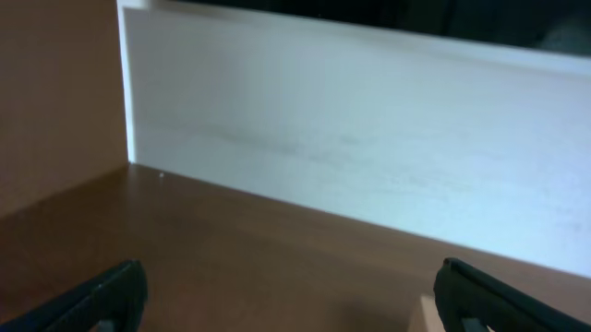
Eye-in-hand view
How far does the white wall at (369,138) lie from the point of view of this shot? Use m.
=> 0.60 meters
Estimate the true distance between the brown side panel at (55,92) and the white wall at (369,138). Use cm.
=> 59 centimeters
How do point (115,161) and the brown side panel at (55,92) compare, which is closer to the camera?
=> The brown side panel at (55,92)
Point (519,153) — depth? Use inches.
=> 21 inches
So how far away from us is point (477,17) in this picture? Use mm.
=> 541 millimeters
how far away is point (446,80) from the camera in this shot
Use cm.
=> 53 centimeters
